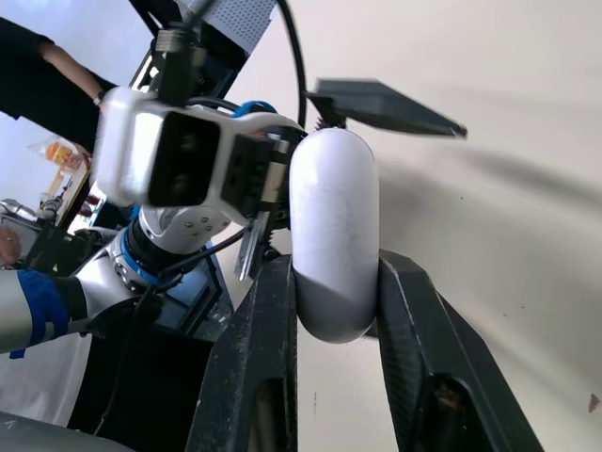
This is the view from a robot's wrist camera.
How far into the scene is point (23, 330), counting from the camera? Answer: 30.6 cm
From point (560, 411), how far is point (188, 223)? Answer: 24.4 cm
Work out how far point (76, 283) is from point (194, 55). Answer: 28.0 cm
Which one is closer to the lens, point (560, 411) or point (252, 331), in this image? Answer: Point (252, 331)
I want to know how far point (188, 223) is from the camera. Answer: 27.6 cm
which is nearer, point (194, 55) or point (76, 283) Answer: Point (194, 55)
